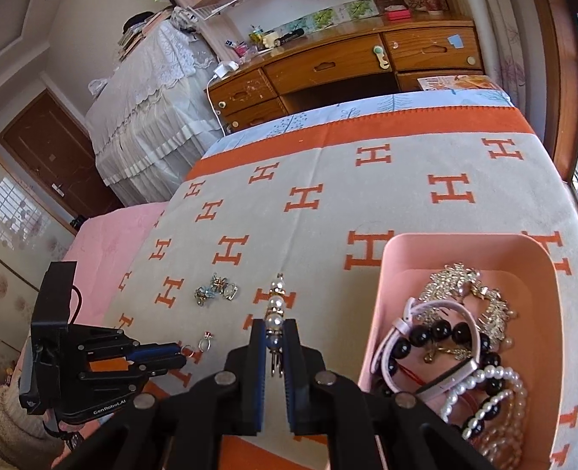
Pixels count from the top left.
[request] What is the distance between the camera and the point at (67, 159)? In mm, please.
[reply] About 2228 millimetres
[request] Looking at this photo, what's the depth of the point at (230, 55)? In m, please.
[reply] About 1.172 metres
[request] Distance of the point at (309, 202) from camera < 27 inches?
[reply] Yes
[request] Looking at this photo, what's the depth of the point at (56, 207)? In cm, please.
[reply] About 214.9 centimetres
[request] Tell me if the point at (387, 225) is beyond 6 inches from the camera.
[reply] Yes
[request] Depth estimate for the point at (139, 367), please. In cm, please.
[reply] About 19.1 centimetres
